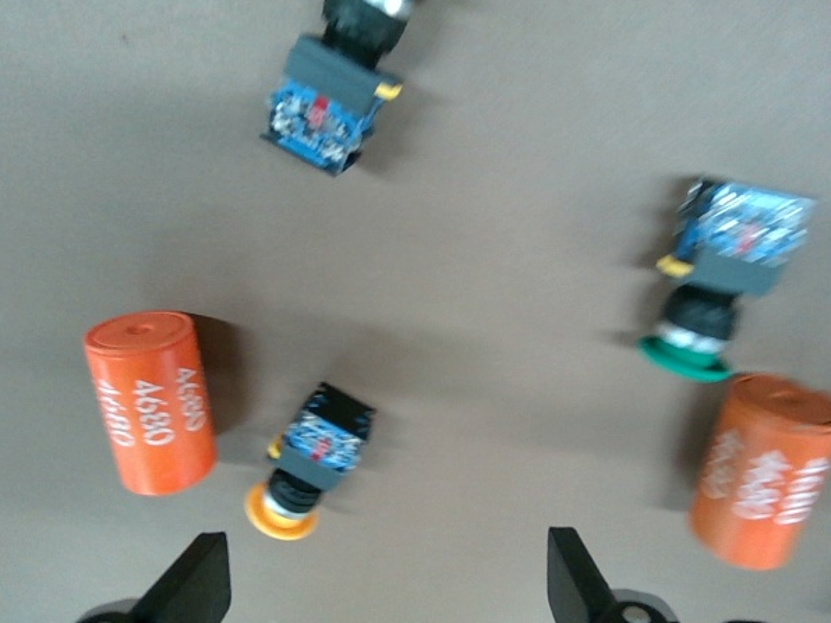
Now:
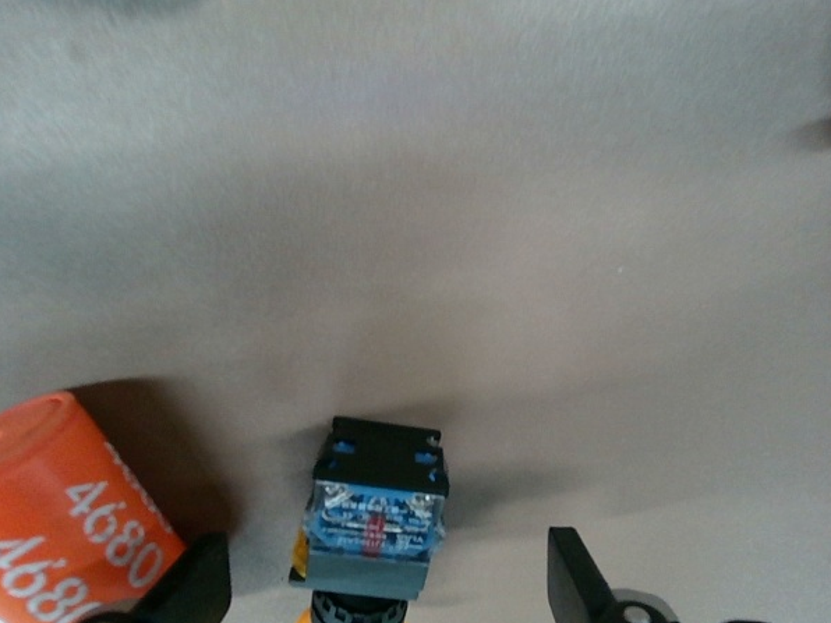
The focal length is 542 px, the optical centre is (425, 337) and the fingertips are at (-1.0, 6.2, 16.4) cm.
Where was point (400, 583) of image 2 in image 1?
[324, 480]
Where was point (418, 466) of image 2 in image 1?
[356, 423]
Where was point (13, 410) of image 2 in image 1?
[156, 315]
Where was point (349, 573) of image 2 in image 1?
[299, 464]
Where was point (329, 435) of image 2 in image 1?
[316, 390]
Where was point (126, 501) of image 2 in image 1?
[199, 384]
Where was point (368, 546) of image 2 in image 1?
[316, 453]
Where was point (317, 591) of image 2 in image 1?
[278, 468]
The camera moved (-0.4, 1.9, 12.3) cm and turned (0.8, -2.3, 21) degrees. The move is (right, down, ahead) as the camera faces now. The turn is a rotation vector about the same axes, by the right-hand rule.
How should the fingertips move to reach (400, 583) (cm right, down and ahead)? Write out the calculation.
In image 1: (324, 480)
Lens distortion: small
Without the rotation = (324, 480) rotated by (-0.8, 2.3, -21) degrees = (405, 510)
Disparity in y = 510 − 583 = -73 px
Pixels from centre = 510 − 337 = 173 px
Depth = (focal length × move down − pixels from centre × move ahead) / disparity = (542 × 1.9 − 173 × 12.3) / (-73) = (1029.8 − 2127.9) / (-73) = -1098.1 / (-73) = 15.0 cm
Right of the camera = (x − centre x) × depth / focal length = (400 − 425) × 15.0 / 542 = -0.7 cm
Down from the camera = (y − centre y) × depth / focal length = (583 − 337) × 15.0 / 542 = 6.8 cm
Offset = (right, down, depth) − fingertips = (-0.7, 6.8, 15.0) − (-1.0, 6.2, 16.4) = (0.3, 0.6, -1.4) cm
Would closing now pinch that exact spot? yes
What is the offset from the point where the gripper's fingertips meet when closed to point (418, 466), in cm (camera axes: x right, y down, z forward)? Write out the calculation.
In image 1: (356, 423)
Lens distortion: small
Without the rotation = (356, 423) rotated by (-0.8, 2.3, -21) degrees = (414, 445)
Disparity in y = 445 − 466 = -21 px
Pixels from centre = 445 − 337 = 108 px
Depth = (focal length × move down − pixels from centre × move ahead) / disparity = (542 × 1.9 − 108 × 12.3) / (-21) = (1029.8 − 1328.4) / (-21) = -298.6 / (-21) = 14.2 cm
Right of the camera = (x − centre x) × depth / focal length = (418 − 425) × 14.2 / 542 = -0.2 cm
Down from the camera = (y − centre y) × depth / focal length = (466 − 337) × 14.2 / 542 = 3.4 cm
Offset = (right, down, depth) − fingertips = (-0.2, 3.4, 14.2) − (-1.0, 6.2, 16.4) = (0.8, -2.8, -2.2) cm
Would closing now pinch that exact spot? no
